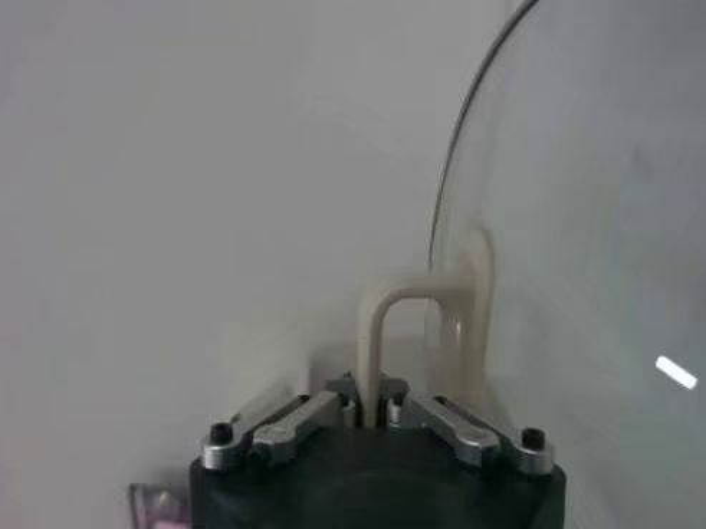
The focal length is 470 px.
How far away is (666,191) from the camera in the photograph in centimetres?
26.8

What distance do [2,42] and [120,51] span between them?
0.371 ft

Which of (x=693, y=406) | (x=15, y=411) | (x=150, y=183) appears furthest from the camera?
(x=15, y=411)

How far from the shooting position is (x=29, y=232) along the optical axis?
21.22 inches

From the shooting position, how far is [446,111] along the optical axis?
20.47 inches

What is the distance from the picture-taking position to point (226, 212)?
545 mm

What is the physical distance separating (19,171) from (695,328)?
0.637 meters

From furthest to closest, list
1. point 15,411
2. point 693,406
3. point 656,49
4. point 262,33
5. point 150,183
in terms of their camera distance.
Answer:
point 15,411
point 150,183
point 262,33
point 656,49
point 693,406

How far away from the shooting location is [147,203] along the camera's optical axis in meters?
0.539

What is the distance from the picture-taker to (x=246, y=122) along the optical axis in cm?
52.3

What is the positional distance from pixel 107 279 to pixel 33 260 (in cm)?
8.7

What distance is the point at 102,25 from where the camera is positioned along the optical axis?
1.578 feet

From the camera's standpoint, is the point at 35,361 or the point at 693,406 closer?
the point at 693,406

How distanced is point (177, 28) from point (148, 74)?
58mm

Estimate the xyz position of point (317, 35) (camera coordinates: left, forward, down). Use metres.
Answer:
(0.037, 0.487, -0.237)

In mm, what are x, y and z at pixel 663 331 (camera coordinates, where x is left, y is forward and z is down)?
(-176, 268, 38)

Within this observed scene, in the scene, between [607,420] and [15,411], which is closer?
[607,420]

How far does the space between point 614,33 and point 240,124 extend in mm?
364

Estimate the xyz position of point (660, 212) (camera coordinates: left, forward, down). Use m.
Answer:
(-0.177, 0.273, -0.030)

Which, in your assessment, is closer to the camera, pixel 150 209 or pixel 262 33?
pixel 262 33

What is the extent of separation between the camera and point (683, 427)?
0.254m

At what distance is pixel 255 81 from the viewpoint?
0.506m

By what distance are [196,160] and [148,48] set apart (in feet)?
0.402
